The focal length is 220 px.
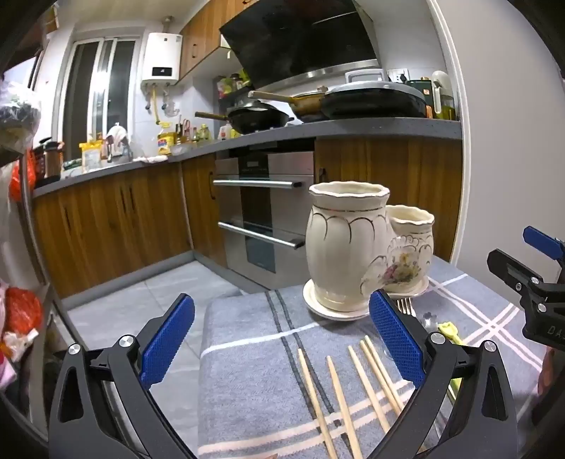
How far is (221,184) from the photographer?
3.115 ft

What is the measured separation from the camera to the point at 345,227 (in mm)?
194

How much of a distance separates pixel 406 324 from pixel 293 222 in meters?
0.71

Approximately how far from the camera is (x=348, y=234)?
19.3 cm

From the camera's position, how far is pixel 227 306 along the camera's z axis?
28.1 cm

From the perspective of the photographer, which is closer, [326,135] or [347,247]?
[347,247]

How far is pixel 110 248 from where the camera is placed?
3.439 ft

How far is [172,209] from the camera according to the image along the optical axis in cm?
134.9

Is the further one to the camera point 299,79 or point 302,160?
point 299,79

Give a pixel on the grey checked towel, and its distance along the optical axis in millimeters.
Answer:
[254,353], 202 millimeters

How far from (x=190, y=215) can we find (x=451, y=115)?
1.48m

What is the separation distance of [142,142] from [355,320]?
199.3cm

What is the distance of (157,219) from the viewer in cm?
127.9

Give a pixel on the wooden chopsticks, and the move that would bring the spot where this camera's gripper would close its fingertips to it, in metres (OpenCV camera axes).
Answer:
(339, 392), offset (0.050, 0.106, 0.019)

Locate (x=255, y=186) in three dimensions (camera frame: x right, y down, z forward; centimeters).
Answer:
(-10.0, -17.6, 79.9)

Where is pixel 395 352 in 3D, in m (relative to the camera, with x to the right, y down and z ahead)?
(0.047, 0.049, 0.071)

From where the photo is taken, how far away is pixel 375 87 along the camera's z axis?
1.357 feet

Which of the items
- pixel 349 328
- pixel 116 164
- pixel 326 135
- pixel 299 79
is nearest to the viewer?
pixel 349 328

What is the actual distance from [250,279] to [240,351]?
35.60 inches
